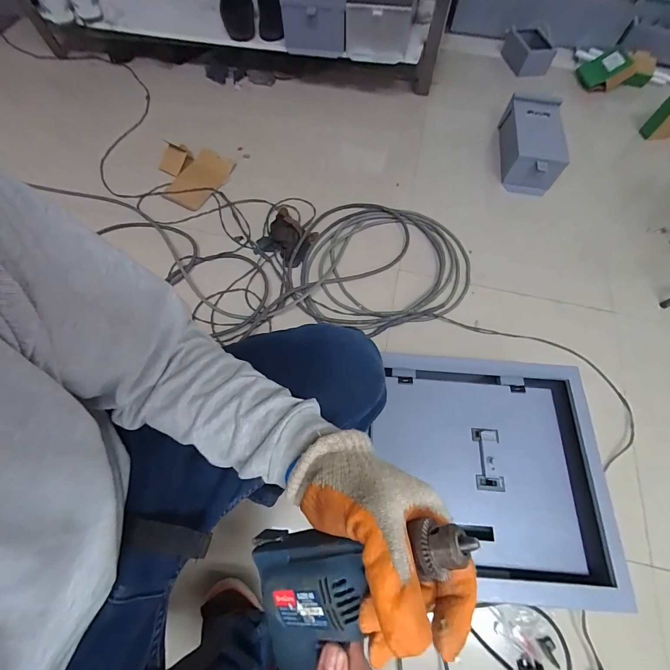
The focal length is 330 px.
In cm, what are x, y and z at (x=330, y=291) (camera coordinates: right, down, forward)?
(-1.1, -12.0, 91.1)

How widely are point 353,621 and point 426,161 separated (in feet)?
4.171

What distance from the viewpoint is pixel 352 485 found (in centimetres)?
22.0

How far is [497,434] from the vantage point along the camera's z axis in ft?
2.134

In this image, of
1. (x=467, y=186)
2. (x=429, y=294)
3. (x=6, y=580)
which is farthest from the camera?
(x=467, y=186)

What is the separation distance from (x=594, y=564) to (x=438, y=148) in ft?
3.801

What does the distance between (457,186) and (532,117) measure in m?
0.317

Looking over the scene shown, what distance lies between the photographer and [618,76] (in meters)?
1.368

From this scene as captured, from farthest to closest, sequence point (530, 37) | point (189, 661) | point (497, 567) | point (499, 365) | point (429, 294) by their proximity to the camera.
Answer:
point (530, 37) > point (429, 294) > point (499, 365) > point (497, 567) > point (189, 661)

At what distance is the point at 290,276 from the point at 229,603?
2.392ft

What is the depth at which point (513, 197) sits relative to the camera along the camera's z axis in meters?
1.156

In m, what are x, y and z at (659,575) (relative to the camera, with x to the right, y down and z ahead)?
(0.657, 0.487, 0.670)

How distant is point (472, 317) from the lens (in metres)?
0.896

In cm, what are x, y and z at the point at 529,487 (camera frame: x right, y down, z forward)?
(36.0, 28.3, 61.3)

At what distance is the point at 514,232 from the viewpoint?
3.765ft

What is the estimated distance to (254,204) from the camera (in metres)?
1.035

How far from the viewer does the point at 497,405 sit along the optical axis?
0.675 m

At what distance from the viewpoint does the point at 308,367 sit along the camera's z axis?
14.43 inches

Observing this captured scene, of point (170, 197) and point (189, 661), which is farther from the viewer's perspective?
point (170, 197)

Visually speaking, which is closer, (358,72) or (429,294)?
(429,294)

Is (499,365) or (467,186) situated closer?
(499,365)

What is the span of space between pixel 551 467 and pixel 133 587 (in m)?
0.680

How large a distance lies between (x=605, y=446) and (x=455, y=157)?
0.961 m
